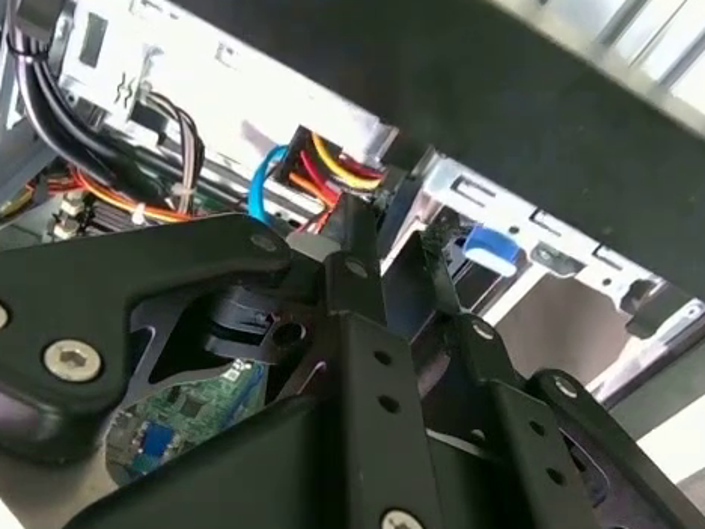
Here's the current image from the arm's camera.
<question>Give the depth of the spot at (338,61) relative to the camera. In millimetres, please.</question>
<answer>140 mm</answer>
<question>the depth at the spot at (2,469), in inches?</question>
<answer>2.5 in</answer>
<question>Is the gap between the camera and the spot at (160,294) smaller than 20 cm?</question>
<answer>yes</answer>
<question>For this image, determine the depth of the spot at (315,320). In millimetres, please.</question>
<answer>112 mm</answer>
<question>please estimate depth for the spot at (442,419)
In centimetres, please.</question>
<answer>11.2 cm</answer>
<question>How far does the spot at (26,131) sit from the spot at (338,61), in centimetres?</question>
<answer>18.4 cm</answer>
